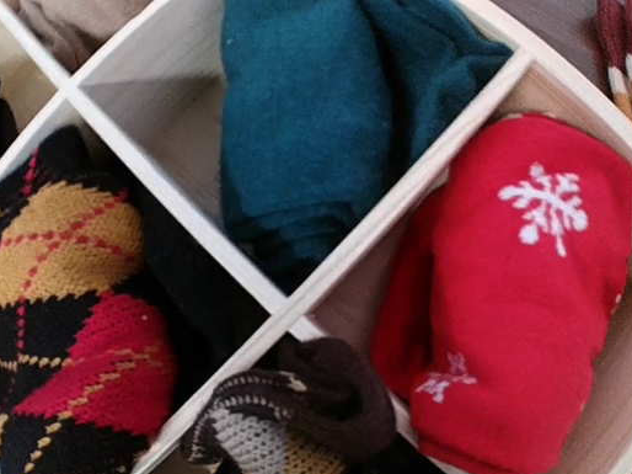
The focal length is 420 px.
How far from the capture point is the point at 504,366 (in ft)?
0.240

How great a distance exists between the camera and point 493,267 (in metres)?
0.082

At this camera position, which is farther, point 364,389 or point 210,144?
point 210,144

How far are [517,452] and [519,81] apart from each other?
0.278ft

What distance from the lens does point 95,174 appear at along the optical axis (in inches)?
3.71

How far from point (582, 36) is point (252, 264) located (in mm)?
169

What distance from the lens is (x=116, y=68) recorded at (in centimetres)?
9.9

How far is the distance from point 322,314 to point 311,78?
0.229 feet

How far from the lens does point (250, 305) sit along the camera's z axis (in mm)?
88

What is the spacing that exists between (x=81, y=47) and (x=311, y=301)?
110mm

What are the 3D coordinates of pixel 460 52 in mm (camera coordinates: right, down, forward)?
(37, -47, 95)

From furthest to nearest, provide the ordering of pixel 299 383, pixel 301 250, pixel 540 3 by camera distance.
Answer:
pixel 540 3 > pixel 301 250 > pixel 299 383

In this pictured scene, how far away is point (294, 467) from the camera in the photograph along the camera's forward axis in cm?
6.3

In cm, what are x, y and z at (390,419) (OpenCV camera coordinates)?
(1.3, 3.2, 6.8)

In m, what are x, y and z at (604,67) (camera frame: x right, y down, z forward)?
(0.124, -0.072, 0.139)

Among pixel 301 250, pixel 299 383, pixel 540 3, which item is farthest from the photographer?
pixel 540 3

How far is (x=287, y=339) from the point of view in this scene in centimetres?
8.0

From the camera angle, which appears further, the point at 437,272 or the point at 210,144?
the point at 210,144

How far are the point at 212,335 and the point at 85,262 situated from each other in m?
0.033

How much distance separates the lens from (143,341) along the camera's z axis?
8.3cm

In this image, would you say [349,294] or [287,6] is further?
[349,294]

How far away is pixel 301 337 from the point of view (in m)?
0.079

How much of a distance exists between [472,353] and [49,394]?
88 millimetres
